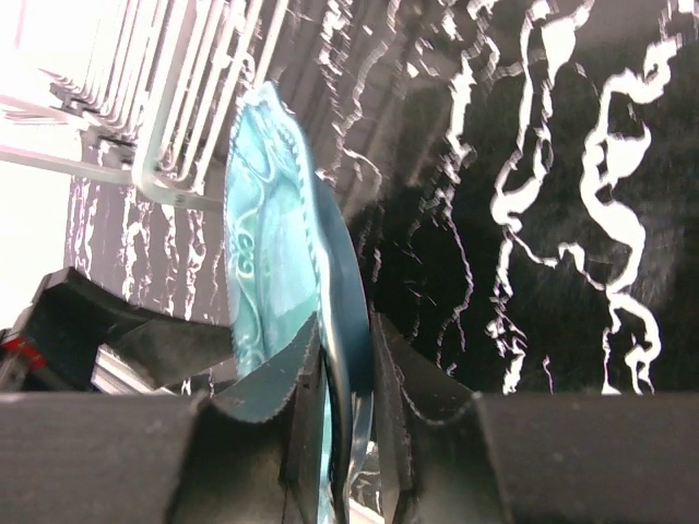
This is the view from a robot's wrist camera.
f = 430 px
Report the depth value at pixel [655, 56]. Give it in millimetres. Just the number.
Answer:
168
i need the depth for pixel [426, 239]
Give it in millimetres. Just the number.
Answer:
233
Please tell me the depth of pixel [371, 175] as seen from the camera. Give it in millimetres. Just the number.
Answer:
260
Does the camera see pixel [572, 323] at a greater distance than pixel [227, 21]?
Answer:
nope
distance from pixel [227, 21] to pixel [371, 175] (millimetres)? Just the number.
Answer:
231
Pixel [202, 227]: less than 500 mm from camera?
Answer:
yep
For this image, determine the depth of pixel [284, 399]. Give it in millimetres. Just the number.
Answer:
75
